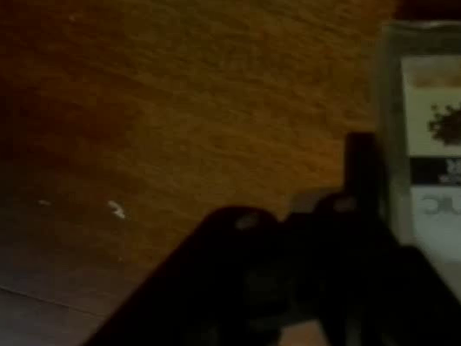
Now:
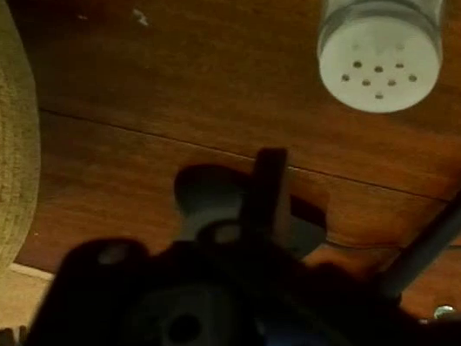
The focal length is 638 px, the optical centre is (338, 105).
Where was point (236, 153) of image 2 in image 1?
out of view
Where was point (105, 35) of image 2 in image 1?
[71, 223]
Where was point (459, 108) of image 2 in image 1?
out of view
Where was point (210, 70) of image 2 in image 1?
hidden
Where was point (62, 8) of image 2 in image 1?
[19, 191]
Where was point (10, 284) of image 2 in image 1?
out of view
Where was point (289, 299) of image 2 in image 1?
on the gripper
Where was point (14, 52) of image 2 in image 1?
out of view
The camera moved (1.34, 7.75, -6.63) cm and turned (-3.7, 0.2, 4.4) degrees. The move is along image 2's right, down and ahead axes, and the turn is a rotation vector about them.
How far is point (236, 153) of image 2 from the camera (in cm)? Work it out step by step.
In image 1: out of view, so can't triangulate
Depth ~ 39.9 cm
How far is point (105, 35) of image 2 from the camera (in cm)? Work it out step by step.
In image 1: (71, 223)
Lens distortion: small
Corrected for the turn = (71, 223) rotated by (3.7, -0.2, -4.4) degrees = (79, 201)
Parallax in y = 201 - 35 = 166 px
Pixels from centre = 201 - 105 = 96 px
Depth = (focal length * move down - pixels from centre * move ahead) / parallax = (638 * 7.75 - 96 * (-6.63)) / 166 = (4944.5 - (-636.48)) / 166 = 5580.98 / 166 = 33.6 cm
